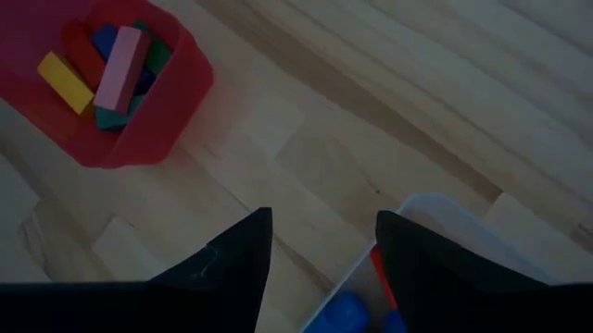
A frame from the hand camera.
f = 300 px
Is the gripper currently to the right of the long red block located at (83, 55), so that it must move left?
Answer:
Yes
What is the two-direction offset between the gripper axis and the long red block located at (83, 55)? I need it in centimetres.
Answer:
Left by 21.9 centimeters / up by 5.6 centimeters
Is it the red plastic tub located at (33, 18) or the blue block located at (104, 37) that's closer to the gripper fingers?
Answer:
The blue block
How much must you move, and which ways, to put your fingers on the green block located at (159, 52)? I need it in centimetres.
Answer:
Left by 13.7 centimeters / up by 5.9 centimeters / forward by 19.4 centimeters
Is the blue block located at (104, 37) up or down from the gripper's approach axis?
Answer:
Up
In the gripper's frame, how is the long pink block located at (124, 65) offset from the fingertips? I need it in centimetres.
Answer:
Left by 16.3 centimeters / up by 4.9 centimeters / forward by 17.7 centimeters
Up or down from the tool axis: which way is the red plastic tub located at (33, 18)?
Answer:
Up
